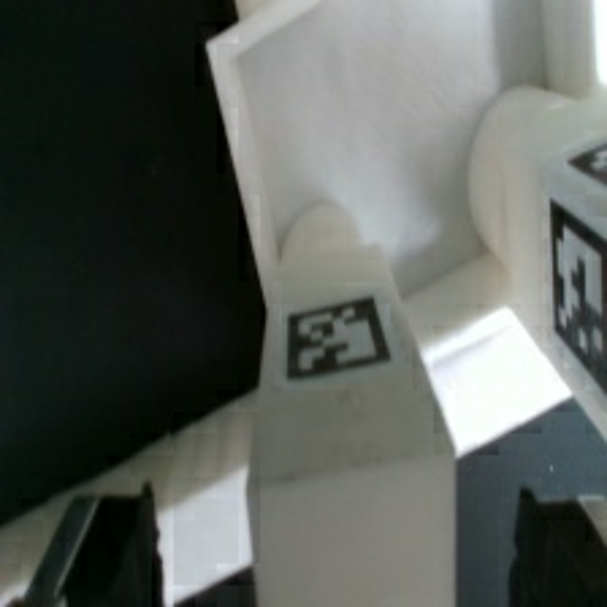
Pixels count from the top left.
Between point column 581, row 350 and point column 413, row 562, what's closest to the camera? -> Point column 413, row 562 is in front.
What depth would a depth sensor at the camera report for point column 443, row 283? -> Roughly 14.7 centimetres from the viewpoint.
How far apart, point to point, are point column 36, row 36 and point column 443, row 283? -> I get 13.8 centimetres.
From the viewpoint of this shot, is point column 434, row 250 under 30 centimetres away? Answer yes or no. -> Yes
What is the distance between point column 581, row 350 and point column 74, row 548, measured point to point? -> Around 10.2 centimetres.
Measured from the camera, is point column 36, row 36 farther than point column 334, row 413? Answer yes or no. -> Yes
